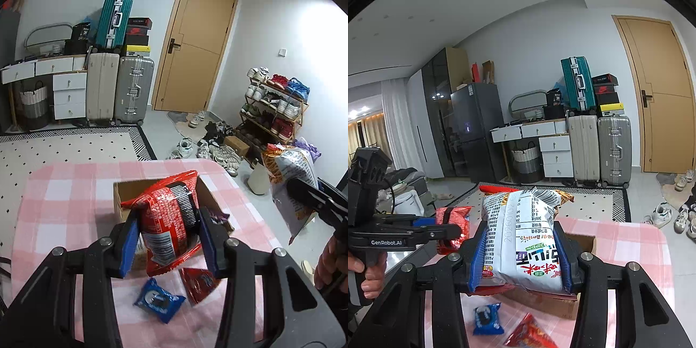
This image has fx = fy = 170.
point (432, 153) depth from viewpoint = 3.0 meters
point (582, 198) distance from viewpoint = 1.6 meters
range to point (395, 153) = 2.7 meters
viewer distance to point (423, 122) = 2.8 meters
measured depth of point (555, 130) = 1.8 meters
point (559, 61) depth estimate = 1.8 meters
